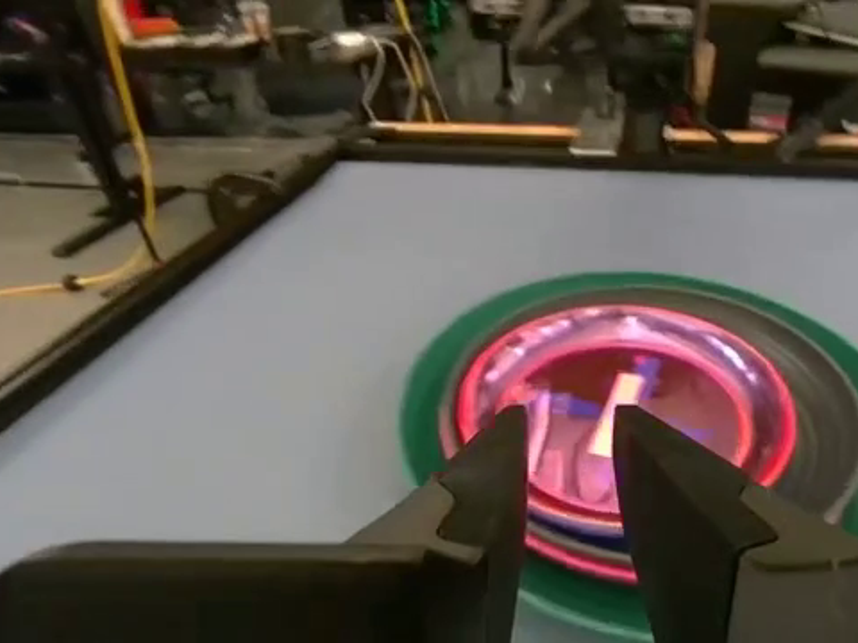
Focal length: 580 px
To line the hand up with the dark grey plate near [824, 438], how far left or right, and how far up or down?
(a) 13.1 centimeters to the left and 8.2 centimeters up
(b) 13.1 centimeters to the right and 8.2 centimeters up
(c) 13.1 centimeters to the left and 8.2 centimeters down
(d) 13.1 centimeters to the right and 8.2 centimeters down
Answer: d
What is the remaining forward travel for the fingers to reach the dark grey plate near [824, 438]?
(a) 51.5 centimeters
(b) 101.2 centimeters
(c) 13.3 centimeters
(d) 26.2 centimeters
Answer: c
